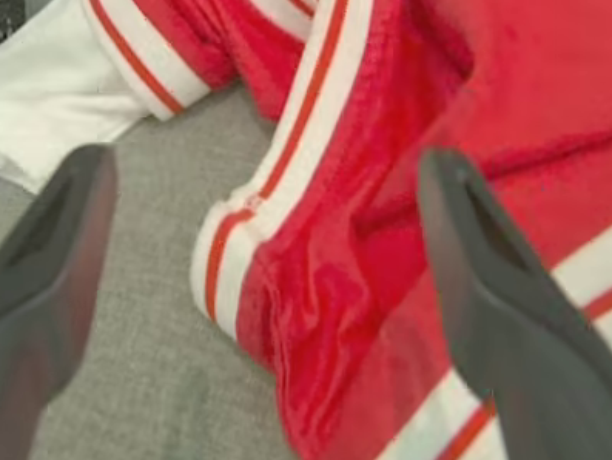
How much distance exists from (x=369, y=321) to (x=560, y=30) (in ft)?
0.248

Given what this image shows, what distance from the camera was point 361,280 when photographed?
0.563 ft

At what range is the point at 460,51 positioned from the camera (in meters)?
0.177

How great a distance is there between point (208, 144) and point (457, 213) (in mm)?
141

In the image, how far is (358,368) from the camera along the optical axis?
0.166m

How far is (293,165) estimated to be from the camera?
0.611ft

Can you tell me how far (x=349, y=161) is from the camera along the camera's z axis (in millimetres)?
184

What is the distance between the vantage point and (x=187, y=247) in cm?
20.8

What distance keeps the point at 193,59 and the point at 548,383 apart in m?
0.163

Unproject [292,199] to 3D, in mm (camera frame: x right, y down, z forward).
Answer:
(-3, -7, 181)

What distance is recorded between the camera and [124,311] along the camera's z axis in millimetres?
202

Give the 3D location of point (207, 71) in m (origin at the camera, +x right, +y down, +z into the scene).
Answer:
(-0.029, -0.047, 0.218)

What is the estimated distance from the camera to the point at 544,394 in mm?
75

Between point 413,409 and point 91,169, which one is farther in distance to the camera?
point 413,409

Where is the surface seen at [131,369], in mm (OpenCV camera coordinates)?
(-44, 35, 194)

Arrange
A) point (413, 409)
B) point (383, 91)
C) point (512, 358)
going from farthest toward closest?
1. point (383, 91)
2. point (413, 409)
3. point (512, 358)

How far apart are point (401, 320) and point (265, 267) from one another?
0.103ft

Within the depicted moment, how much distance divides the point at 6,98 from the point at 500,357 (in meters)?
0.194

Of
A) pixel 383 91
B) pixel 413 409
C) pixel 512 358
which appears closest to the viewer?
pixel 512 358

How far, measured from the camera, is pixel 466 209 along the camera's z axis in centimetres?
9.4
